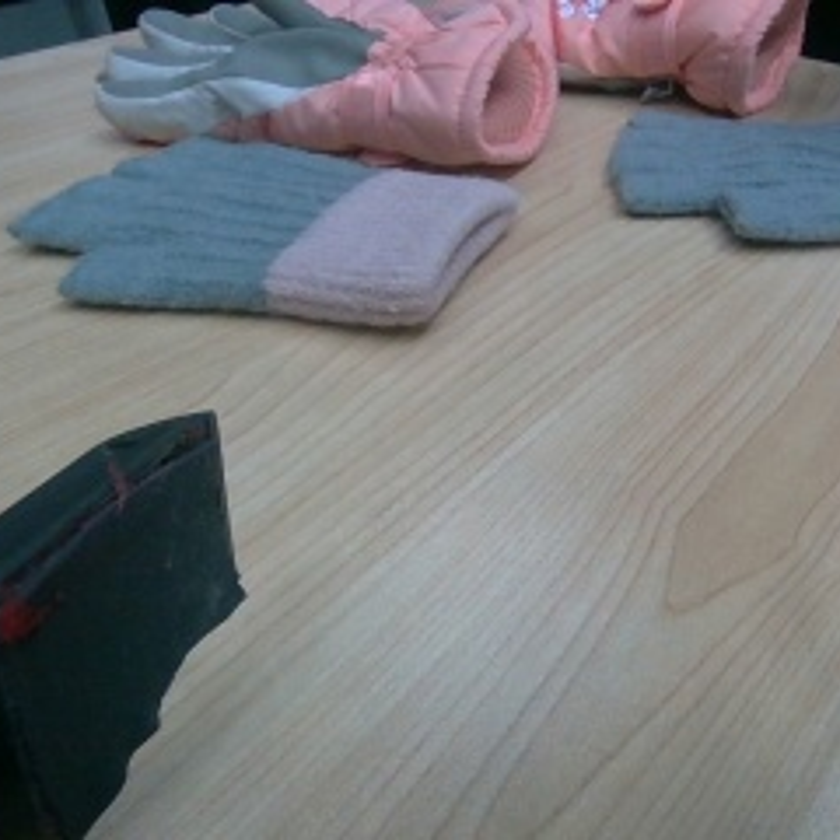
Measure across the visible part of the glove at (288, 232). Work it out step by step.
True span ≈ 15.5 cm
Endpoints: (30, 213), (487, 248)
Apparent span = √((487 − 30)² + (248 − 213)²) = 458 px
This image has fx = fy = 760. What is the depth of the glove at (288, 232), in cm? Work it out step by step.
Distance from the camera = focal length × true span / apparent span = 760 × 15.5 / 458 = 25.7 cm
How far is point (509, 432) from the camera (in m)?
0.187
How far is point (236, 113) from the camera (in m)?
0.303
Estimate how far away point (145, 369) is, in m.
0.205
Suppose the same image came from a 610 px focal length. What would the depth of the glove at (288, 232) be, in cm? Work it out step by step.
Distance from the camera = focal length × true span / apparent span = 610 × 15.5 / 458 = 20.6 cm
